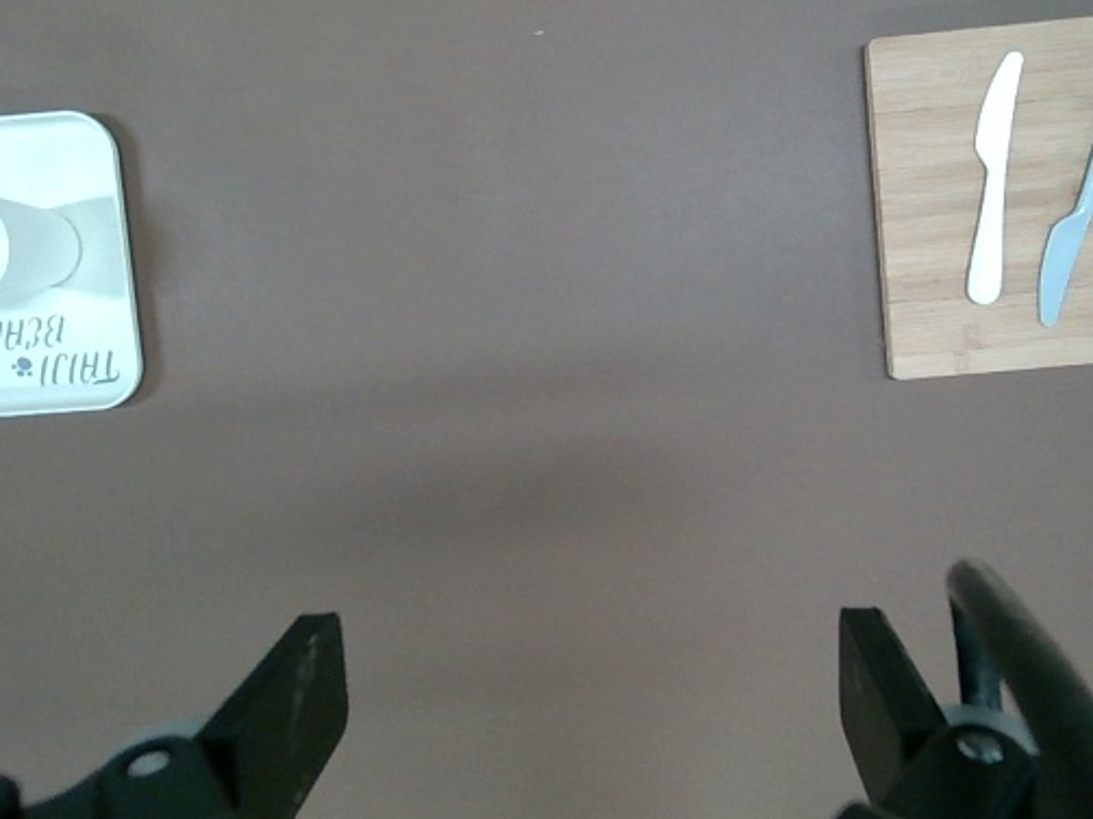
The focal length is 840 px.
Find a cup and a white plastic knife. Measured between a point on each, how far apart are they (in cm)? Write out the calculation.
Cup: at (11, 248), depth ≈ 54.7 cm
White plastic knife: at (996, 116), depth ≈ 57.4 cm
Difference in the image plane ≈ 66.3 cm
Depth difference = 57.4 - 54.7 = 2.7 cm
Total distance = √(difference in the image plane² + depth difference²) = √(66.3² + 2.7²) = 66.4 cm
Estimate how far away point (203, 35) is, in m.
0.609
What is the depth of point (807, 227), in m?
0.601
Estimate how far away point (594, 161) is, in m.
0.604
